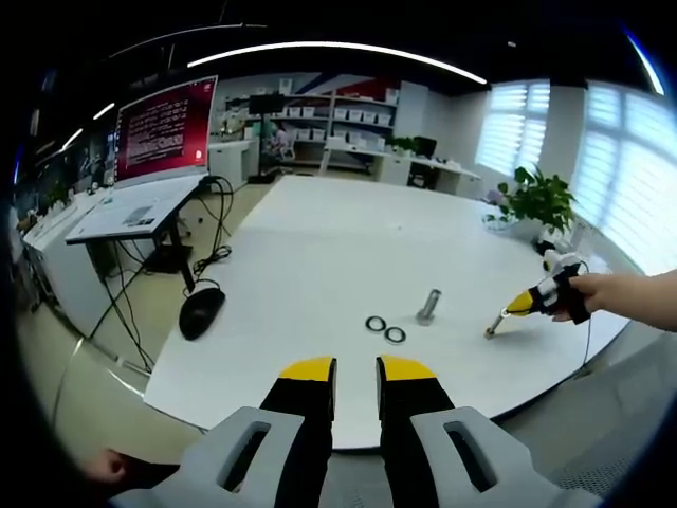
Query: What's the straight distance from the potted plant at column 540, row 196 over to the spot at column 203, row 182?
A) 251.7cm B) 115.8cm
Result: B)
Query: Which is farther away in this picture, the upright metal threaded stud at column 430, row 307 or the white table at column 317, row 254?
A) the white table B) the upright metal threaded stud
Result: A)
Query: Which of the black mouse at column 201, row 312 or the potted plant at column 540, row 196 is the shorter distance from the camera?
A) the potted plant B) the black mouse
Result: B)
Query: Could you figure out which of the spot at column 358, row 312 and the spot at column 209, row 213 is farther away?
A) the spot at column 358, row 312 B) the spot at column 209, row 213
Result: B)
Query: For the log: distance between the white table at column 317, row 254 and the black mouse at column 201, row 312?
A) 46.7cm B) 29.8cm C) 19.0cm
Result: B)
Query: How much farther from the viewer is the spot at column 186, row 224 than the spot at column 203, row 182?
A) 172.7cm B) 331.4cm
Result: A)
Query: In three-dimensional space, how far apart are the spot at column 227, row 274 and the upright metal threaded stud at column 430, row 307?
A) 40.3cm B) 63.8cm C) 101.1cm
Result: A)
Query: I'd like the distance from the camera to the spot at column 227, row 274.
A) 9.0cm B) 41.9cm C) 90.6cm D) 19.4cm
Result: B)
